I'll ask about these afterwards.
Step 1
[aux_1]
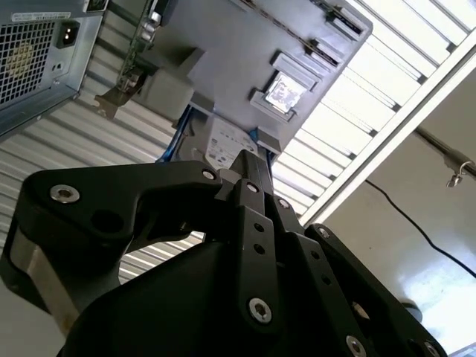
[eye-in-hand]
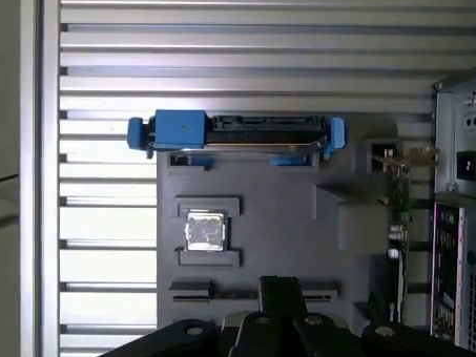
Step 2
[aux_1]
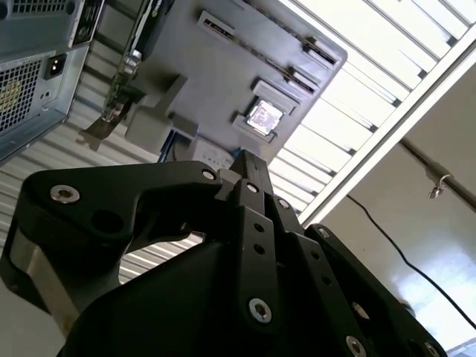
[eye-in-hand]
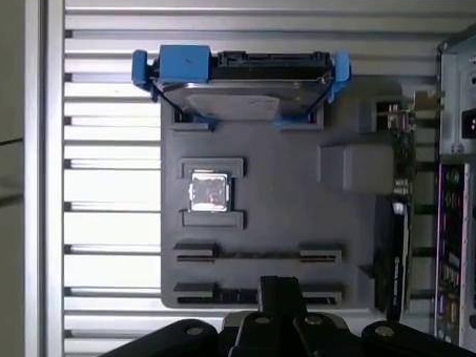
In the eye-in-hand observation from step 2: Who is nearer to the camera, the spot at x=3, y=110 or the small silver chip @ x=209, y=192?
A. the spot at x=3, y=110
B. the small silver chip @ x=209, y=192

B. the small silver chip @ x=209, y=192

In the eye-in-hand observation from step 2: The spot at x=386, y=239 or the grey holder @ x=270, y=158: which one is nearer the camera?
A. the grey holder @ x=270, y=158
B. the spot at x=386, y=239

B. the spot at x=386, y=239

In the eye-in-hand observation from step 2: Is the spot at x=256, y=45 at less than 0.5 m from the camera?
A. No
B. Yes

B. Yes

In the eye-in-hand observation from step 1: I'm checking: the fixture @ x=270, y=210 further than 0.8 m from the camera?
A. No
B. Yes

A. No

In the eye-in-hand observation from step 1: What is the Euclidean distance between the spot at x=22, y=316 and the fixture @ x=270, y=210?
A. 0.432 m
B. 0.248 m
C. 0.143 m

B. 0.248 m

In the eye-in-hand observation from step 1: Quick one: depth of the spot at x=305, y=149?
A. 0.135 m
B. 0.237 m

B. 0.237 m

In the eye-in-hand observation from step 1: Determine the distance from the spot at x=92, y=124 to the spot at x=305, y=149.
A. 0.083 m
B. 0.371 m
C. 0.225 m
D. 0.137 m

C. 0.225 m

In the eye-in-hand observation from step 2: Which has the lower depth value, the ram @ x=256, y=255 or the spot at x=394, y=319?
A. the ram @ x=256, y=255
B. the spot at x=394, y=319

B. the spot at x=394, y=319

